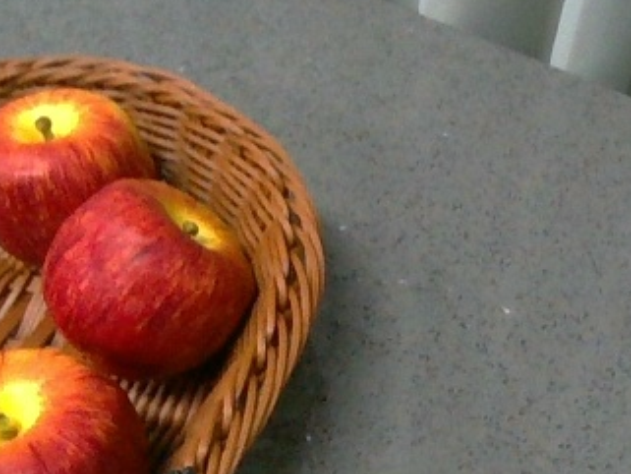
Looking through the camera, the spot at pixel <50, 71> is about 373 mm away.
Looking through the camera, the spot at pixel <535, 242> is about 393 mm away.
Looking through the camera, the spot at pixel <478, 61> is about 505 mm away.
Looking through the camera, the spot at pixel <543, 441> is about 312 mm away.
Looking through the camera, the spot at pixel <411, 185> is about 424 mm away.
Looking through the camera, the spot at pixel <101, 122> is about 330 mm away.
